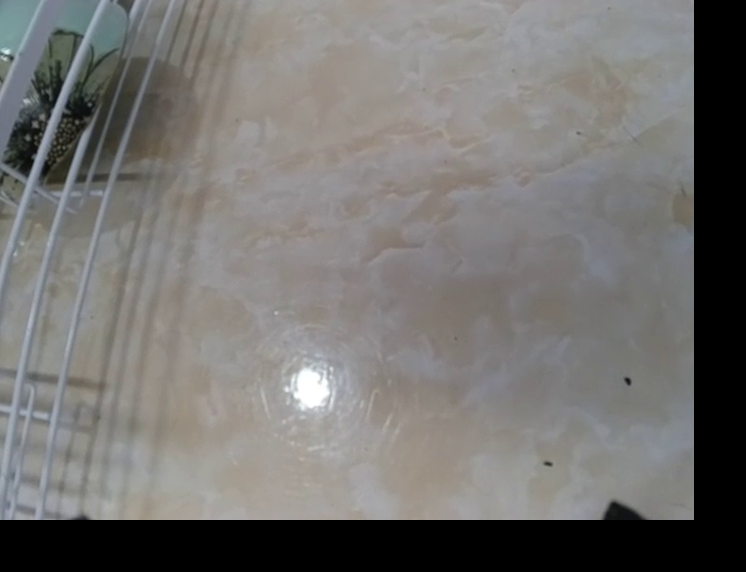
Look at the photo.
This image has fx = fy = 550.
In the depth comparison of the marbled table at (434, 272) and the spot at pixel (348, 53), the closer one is the marbled table at (434, 272).
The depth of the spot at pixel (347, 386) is 22.9 cm.
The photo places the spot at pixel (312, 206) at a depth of 26.2 cm.
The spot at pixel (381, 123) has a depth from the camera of 27.2 cm.
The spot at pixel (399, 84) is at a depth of 27.9 cm.
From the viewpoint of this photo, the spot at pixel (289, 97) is 28.9 cm away.
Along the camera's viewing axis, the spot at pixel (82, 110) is 22.7 cm out.
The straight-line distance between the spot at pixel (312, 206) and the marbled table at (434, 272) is 6.6 cm.
